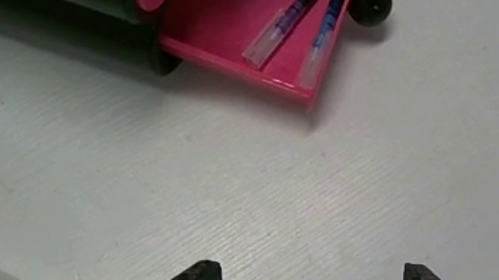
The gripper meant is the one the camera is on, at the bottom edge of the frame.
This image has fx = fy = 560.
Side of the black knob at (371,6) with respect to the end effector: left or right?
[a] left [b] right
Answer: [b]
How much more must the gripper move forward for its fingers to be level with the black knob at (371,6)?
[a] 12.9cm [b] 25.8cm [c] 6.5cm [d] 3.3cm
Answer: [b]
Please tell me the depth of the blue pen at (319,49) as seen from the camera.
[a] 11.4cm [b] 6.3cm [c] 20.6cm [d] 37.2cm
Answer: [d]
